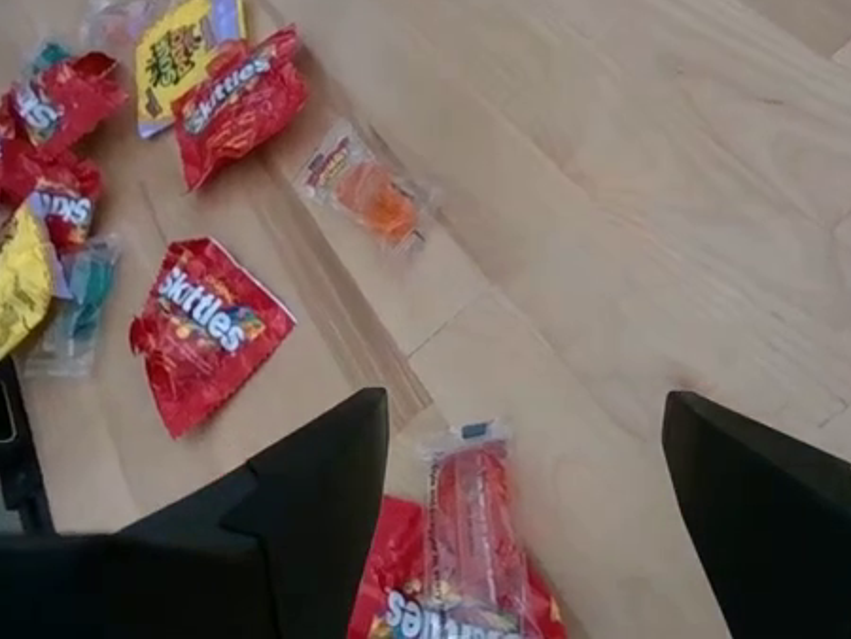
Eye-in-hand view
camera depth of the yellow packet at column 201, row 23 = 13.3 in.
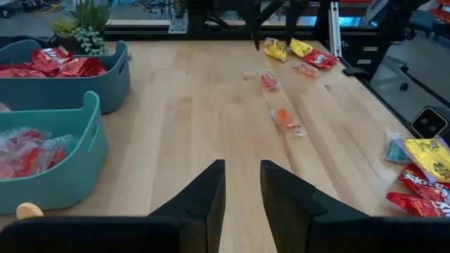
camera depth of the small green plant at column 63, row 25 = 19.2 in.
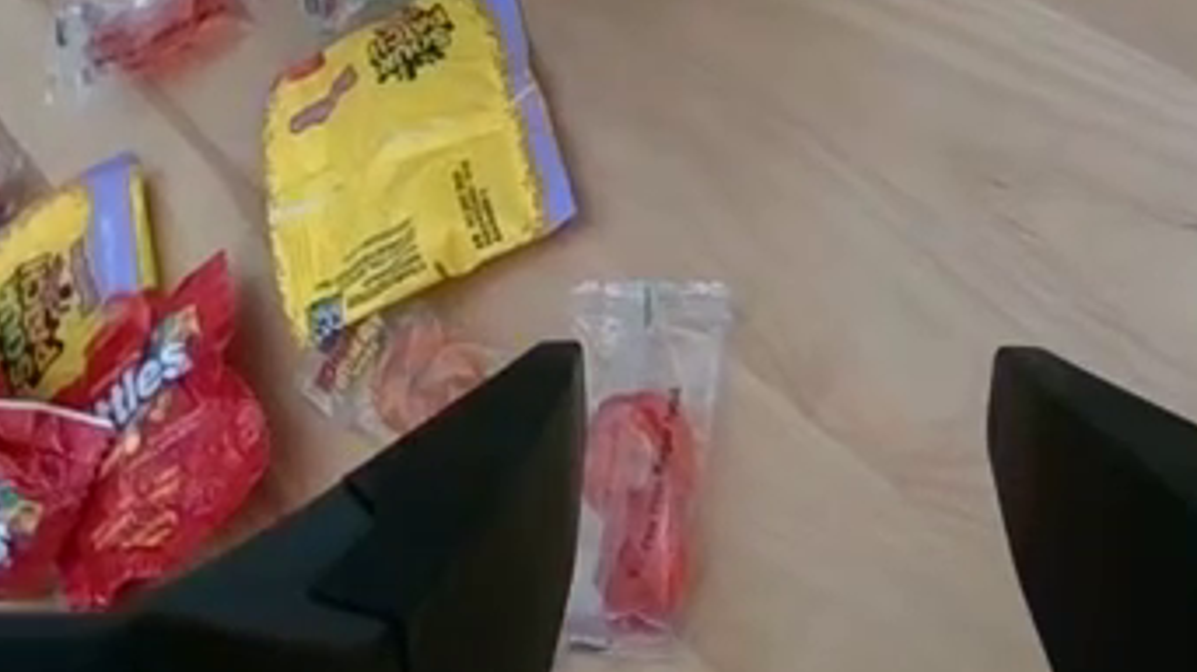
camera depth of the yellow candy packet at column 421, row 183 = 10.4 in.
